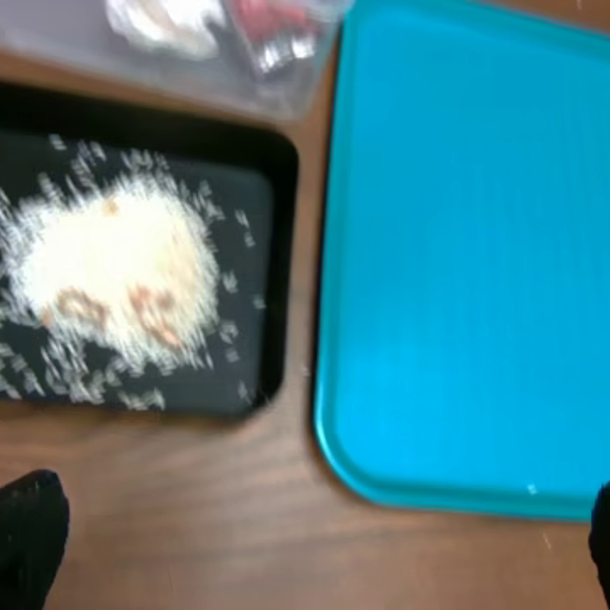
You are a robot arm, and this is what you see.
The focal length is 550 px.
**Question:** Determine how far the end effector tips are from the black tray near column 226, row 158. (Unit: centimetres)
**Answer:** 31.0 centimetres away.

